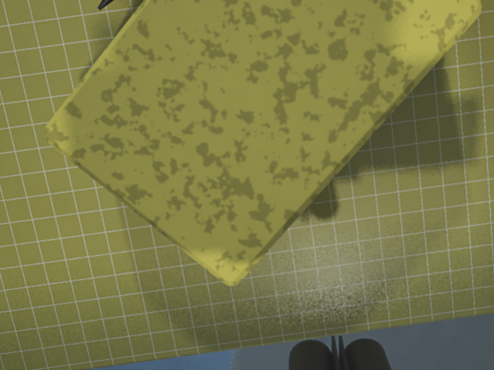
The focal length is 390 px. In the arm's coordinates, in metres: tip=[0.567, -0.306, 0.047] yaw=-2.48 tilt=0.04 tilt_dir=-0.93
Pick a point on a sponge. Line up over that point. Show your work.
Sponge: at (245, 109)
Where the gripper would land: (322, 278)
Gap right in the image ≈ -0.023 m
Gap up in the image ≈ 0.062 m
Image right, in the arm's axes = (cos(yaw), sin(yaw)) = (cos(-2.48), sin(-2.48)) = (-0.789, -0.614)
Image up, in the arm's axes = (-sin(yaw), cos(yaw)) = (0.614, -0.789)
Move = gap right · image right + gap up · image up = -0.023 · (-0.789, -0.614) + 0.062 · (0.614, -0.789) = (0.056, -0.035) m
Goal = tip + move = (0.567, -0.306) + (0.056, -0.035) = (0.623, -0.341) m
Distance to move = √(0.056² + (-0.035)²) = 0.066 m
Already lined up (within 0.02 m)? 0.066 ≥ 0.02, so no
